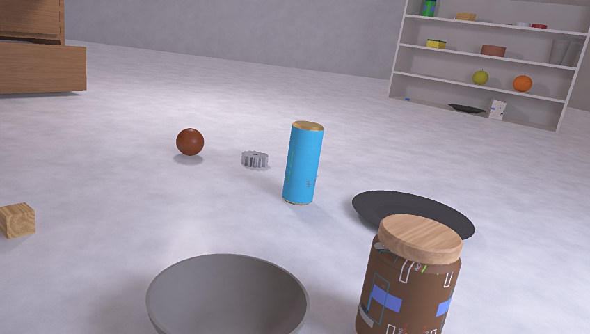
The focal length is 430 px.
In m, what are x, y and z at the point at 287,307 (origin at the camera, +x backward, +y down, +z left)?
(-0.410, 0.135, 0.007)

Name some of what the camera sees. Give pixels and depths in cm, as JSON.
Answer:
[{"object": "gear", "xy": [254, 158], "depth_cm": 86.2}, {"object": "plate", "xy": [412, 205], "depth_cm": 77.0}, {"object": "can", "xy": [303, 162], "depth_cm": 68.4}, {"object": "jar", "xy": [409, 277], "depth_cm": 35.7}]

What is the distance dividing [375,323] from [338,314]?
0.217 feet

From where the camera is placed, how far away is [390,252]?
36.9cm

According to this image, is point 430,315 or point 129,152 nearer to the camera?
point 430,315

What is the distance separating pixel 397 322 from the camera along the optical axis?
14.60 inches

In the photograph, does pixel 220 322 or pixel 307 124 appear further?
pixel 307 124

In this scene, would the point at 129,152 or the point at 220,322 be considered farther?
the point at 129,152

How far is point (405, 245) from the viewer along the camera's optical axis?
357 mm

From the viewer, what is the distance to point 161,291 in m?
0.39

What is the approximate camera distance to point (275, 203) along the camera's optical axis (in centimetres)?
70.4

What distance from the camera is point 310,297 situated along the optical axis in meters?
0.47

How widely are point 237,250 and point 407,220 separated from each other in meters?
0.23

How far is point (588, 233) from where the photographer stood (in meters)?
0.78

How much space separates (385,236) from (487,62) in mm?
2164

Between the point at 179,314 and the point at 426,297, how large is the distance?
0.730 feet

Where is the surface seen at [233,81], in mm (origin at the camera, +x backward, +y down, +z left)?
(-2134, -426, 308)

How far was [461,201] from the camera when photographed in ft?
2.79
